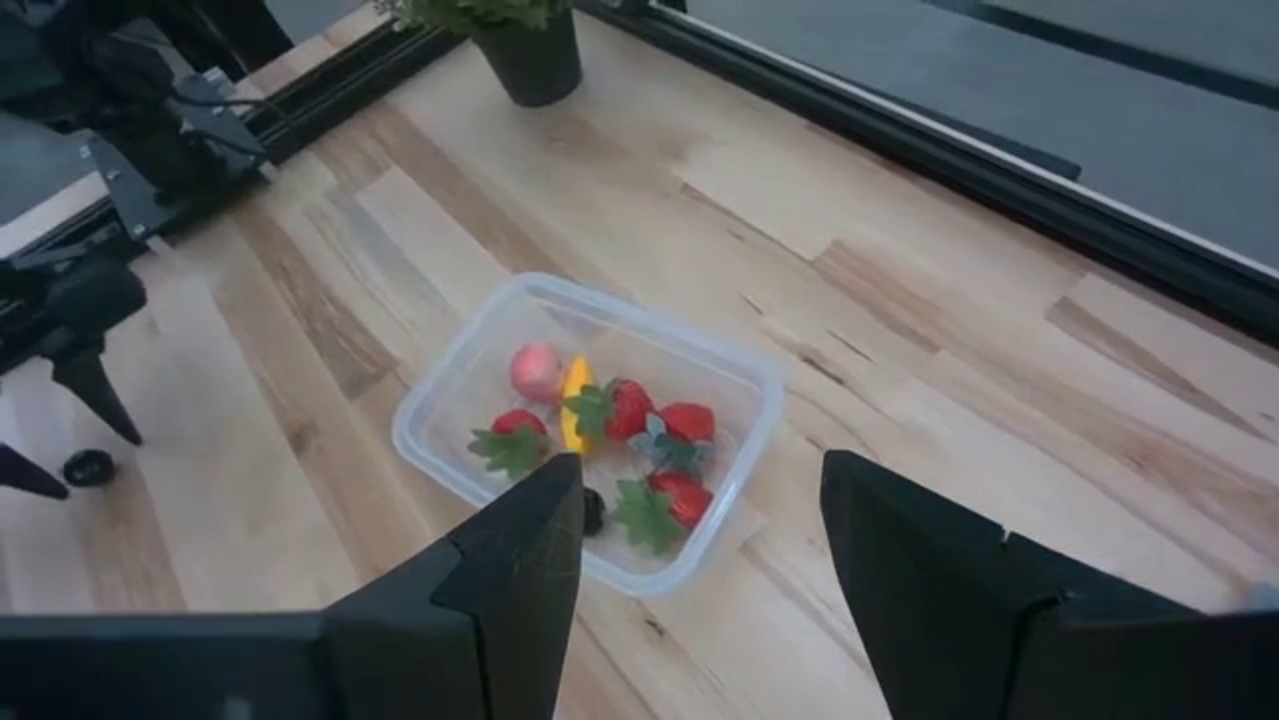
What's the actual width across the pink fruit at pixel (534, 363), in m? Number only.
0.029
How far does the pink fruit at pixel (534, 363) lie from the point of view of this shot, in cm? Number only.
35.6
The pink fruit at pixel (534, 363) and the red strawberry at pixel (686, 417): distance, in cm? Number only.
9.2
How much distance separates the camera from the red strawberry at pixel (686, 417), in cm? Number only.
32.1
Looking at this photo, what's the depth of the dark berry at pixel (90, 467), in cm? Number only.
41.1
